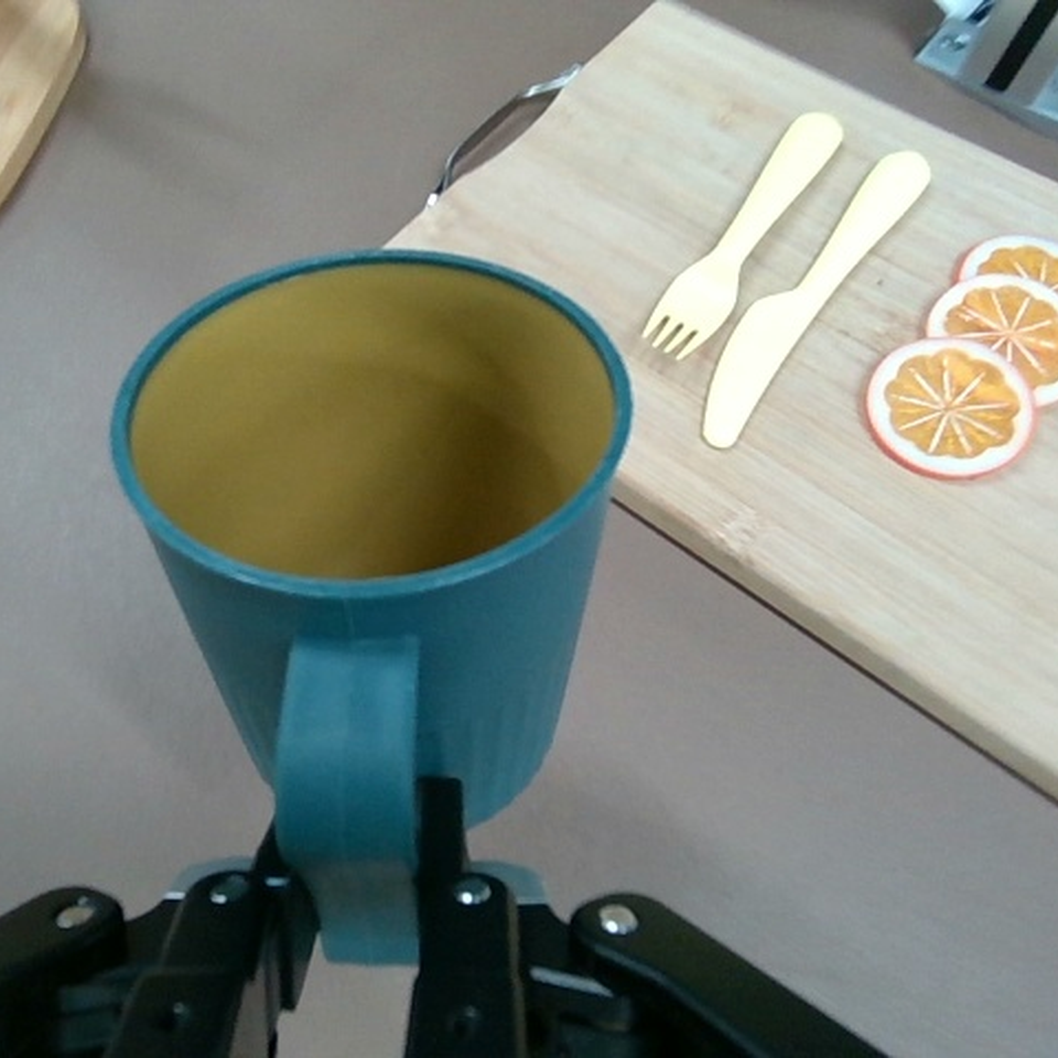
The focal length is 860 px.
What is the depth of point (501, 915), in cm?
11.3
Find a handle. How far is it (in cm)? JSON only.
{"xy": [812, 137], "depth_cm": 37.0}
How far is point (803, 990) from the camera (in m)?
0.254
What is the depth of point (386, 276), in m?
0.157
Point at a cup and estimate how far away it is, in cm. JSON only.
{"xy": [366, 441], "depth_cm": 18.1}
